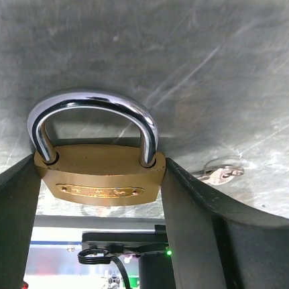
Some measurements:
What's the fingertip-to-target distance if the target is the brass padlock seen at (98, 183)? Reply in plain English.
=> It measures 20 mm.
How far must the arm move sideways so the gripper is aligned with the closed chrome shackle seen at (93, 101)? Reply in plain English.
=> Roughly 2 mm left.
